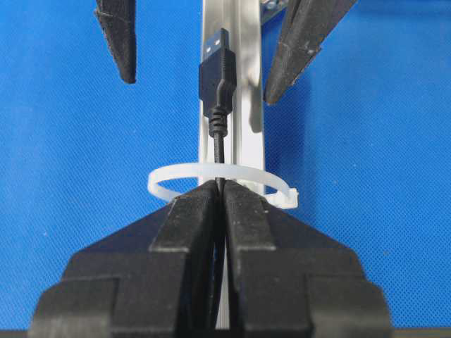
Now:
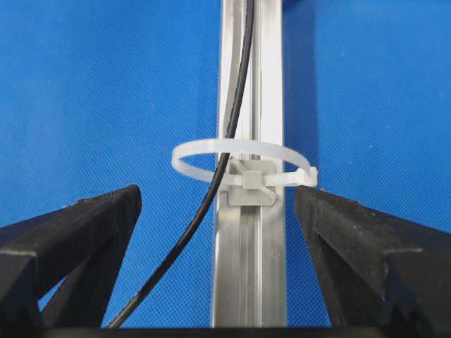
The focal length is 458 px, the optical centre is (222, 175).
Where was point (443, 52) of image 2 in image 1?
[424, 69]
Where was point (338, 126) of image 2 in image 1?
[321, 145]
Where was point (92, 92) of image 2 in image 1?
[75, 118]
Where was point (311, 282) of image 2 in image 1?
hidden
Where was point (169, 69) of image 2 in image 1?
[151, 93]
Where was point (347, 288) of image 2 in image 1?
on the gripper
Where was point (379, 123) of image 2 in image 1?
[362, 141]
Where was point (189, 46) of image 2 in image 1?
[171, 71]
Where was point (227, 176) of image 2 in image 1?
hidden
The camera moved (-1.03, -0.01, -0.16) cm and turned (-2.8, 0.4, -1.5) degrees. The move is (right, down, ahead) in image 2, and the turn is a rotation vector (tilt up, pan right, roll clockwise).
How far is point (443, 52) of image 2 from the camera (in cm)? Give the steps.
In image 1: (424, 69)
Lens distortion: small
Corrected for the turn = (424, 69) rotated by (2.8, -0.4, 1.5) degrees = (426, 51)
Disparity in x = 426 - 443 = -17 px
Pixels from centre = 426 - 222 = 204 px
Depth = (focal length × move right - pixels from centre × move ahead) / disparity = (458 × (-1.03) - 204 × (-0.16)) / (-17) = (-471.74 - (-32.64)) / (-17) = -439.1 / (-17) = 25.8 cm
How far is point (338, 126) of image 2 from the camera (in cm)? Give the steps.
In image 1: (321, 145)
Lens distortion: small
Corrected for the turn = (321, 145) rotated by (2.8, -0.4, 1.5) degrees = (319, 125)
Disparity in x = 319 - 338 = -19 px
Pixels from centre = 319 - 222 = 97 px
Depth = (focal length × move right - pixels from centre × move ahead) / disparity = (458 × (-1.03) - 97 × (-0.16)) / (-19) = (-471.74 - (-15.52)) / (-19) = -456.22 / (-19) = 24.0 cm
